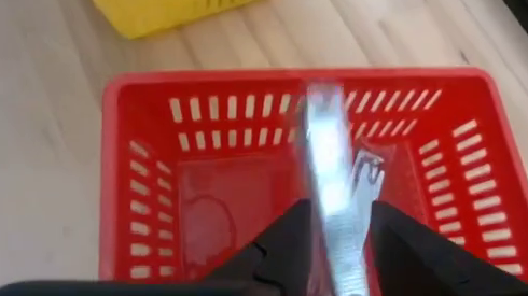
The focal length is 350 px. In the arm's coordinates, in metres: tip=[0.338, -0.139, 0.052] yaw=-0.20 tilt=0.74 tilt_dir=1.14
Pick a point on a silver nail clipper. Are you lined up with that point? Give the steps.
Silver nail clipper: at (333, 150)
Where the gripper would land if lowered straight down: (345, 214)
Gap right in the picture ≈ -0.004 m
Gap up in the picture ≈ 0.023 m
Picture right, in the arm's axes = (cos(yaw), sin(yaw)) = (cos(-0.20), sin(-0.20)) = (0.980, -0.199)
Picture up, in the arm's axes = (-sin(yaw), cos(yaw)) = (0.199, 0.980)
Move = gap right · picture right + gap up · picture up = -0.004 · (0.980, -0.199) + 0.023 · (0.199, 0.980) = (0.001, 0.023) m
Goal = tip + move = (0.338, -0.139) + (0.001, 0.023) = (0.339, -0.116) m
Length of the move = √(0.001² + 0.023²) = 0.023 m
Lined up (within 0.02 m)? 0.023 ≥ 0.02, so no
